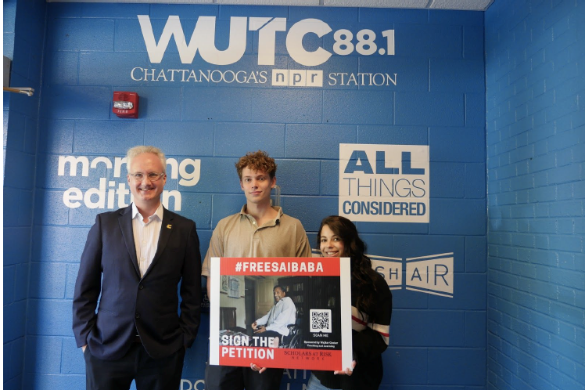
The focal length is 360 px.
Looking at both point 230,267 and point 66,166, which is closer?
point 230,267

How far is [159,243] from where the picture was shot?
180 cm

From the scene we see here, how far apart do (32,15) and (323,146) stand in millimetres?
2210

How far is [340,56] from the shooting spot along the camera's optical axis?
256 cm

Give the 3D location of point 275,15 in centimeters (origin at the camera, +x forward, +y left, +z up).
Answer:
(257, 12, 129)

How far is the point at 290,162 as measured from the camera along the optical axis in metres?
2.49

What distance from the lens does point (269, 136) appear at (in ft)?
8.23

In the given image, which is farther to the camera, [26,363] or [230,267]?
[26,363]

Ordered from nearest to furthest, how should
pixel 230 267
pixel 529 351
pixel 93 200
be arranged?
pixel 230 267 → pixel 529 351 → pixel 93 200

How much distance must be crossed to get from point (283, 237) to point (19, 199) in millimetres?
1800

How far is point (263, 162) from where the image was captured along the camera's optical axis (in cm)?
201

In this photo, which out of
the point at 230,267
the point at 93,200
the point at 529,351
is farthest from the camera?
the point at 93,200

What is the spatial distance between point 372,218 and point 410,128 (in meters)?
0.69

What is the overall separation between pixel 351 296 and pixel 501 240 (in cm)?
126

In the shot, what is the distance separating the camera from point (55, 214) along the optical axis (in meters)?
2.47

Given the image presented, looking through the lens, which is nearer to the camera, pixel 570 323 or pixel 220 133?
pixel 570 323

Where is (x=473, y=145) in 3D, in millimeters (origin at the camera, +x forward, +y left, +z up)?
(2520, -1278, 351)

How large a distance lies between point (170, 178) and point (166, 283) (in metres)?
0.91

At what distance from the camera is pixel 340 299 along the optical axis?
5.23 feet

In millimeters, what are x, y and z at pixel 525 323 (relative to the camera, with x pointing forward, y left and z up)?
(2096, -1371, -755)

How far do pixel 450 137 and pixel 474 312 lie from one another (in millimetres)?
1218

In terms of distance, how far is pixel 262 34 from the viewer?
2562 mm

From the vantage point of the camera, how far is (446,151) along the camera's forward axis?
2504 mm
